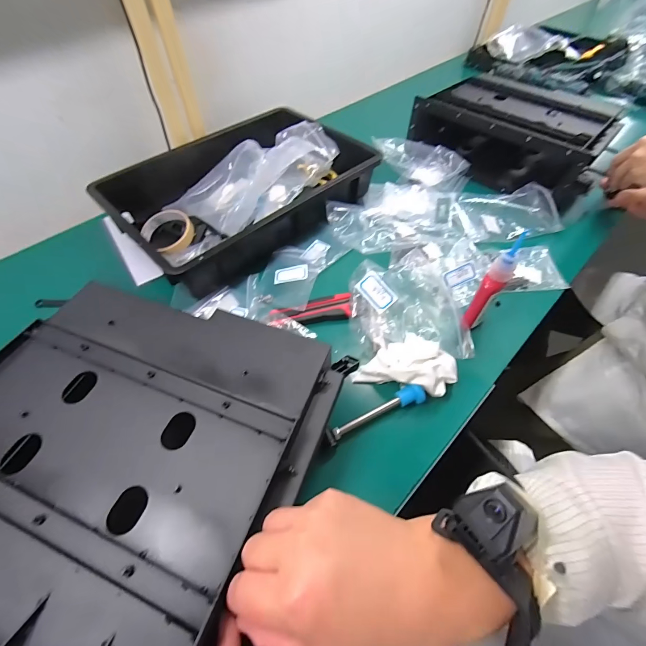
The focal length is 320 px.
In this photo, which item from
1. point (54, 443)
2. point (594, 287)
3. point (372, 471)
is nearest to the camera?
point (54, 443)

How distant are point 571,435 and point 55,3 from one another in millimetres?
1105

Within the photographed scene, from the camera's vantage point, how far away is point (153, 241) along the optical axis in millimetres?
562

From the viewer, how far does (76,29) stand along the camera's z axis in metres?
0.444

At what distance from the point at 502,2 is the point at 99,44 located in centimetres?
119.8

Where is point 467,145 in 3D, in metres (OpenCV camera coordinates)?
(0.321, -0.392, 0.711)

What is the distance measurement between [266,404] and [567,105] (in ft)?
2.752

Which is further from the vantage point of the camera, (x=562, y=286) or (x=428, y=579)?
(x=562, y=286)

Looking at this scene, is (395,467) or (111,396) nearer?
(111,396)

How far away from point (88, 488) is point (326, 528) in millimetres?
204

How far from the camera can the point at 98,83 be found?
0.504 metres

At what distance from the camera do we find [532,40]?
100.8 centimetres

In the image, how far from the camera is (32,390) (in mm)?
309

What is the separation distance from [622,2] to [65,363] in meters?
1.941

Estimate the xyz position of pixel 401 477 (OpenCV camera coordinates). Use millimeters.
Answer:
(87, 171, 355)

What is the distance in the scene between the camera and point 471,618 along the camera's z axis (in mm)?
190

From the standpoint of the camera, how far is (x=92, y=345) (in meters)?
0.340

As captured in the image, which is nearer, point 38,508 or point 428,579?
point 428,579

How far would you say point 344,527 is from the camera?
0.205m

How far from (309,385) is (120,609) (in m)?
0.206

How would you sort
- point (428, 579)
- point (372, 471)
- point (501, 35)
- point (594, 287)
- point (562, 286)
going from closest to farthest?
point (428, 579), point (372, 471), point (562, 286), point (594, 287), point (501, 35)

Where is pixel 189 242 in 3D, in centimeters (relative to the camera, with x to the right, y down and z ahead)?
(-22.3, -13.4, 53.5)

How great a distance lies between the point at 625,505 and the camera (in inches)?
9.09
